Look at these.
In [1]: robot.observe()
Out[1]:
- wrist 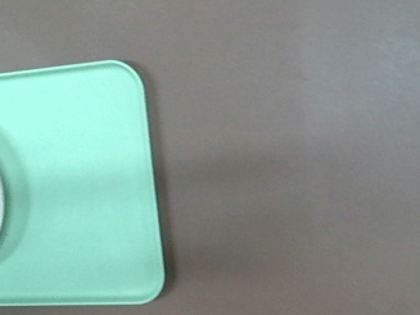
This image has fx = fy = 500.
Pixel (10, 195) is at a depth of 575 mm.
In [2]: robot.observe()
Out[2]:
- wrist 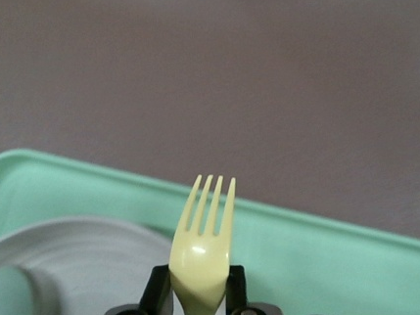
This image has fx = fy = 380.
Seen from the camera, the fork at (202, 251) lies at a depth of 155 mm.
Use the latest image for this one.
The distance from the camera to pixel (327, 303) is 202 mm.
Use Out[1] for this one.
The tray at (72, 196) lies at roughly 558 mm from the camera.
